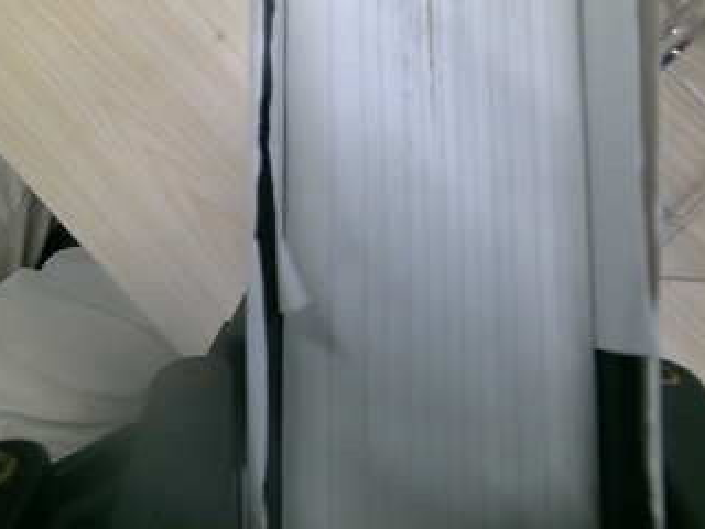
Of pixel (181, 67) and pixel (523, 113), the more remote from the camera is pixel (181, 67).
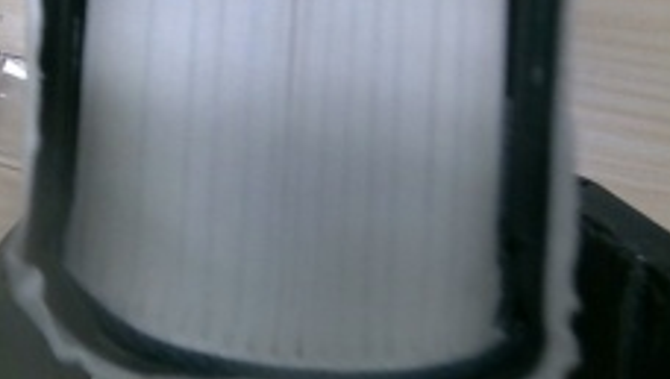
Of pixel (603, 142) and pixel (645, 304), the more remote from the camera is pixel (603, 142).
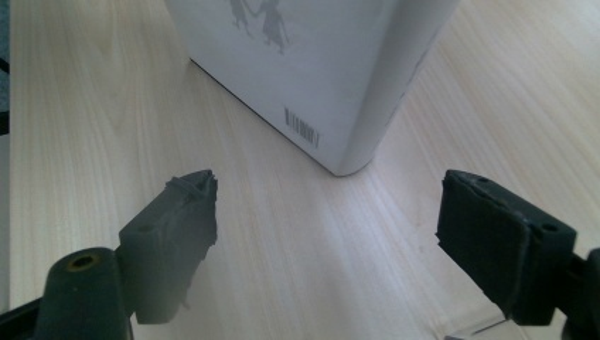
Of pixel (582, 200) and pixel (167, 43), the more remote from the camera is pixel (167, 43).
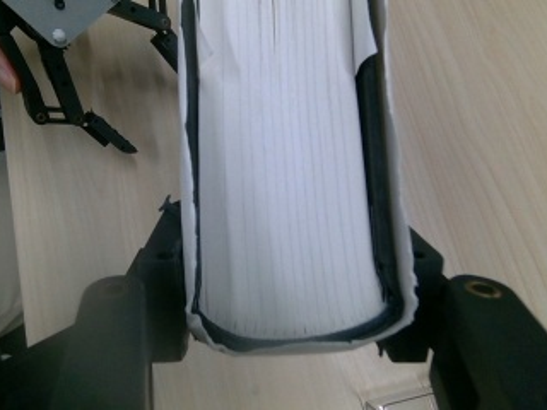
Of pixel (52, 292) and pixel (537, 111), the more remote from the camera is pixel (537, 111).
